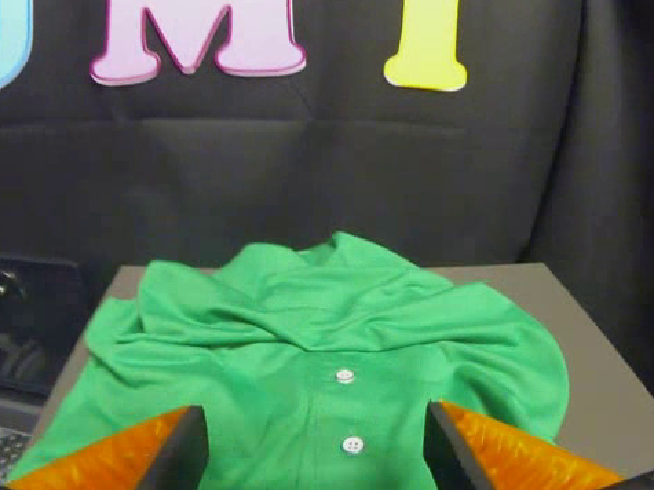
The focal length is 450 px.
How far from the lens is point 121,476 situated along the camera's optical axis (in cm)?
9.0

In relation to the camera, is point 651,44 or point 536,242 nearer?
point 651,44

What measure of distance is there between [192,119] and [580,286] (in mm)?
874

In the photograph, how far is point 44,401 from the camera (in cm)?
42.4

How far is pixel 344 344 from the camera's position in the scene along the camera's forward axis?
25.4 cm

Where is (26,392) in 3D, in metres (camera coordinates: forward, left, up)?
(0.416, 0.348, -0.204)

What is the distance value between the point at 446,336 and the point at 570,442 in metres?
0.113

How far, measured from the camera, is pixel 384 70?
2.387 ft

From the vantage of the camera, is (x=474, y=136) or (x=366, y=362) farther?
(x=474, y=136)

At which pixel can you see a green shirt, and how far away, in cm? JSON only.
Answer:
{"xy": [315, 370], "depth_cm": 23.7}

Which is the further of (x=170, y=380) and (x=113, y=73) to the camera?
(x=113, y=73)

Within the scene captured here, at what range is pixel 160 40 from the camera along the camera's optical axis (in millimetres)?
613

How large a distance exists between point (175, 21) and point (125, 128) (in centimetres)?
21.8

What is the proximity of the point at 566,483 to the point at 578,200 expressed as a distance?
910 mm

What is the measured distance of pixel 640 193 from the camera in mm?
716

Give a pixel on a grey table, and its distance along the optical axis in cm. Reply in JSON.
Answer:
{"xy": [625, 399], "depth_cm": 24.0}

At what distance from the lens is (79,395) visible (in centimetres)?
21.0

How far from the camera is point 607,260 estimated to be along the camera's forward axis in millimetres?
810

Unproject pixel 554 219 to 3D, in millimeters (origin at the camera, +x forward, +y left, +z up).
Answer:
(902, -499, 59)
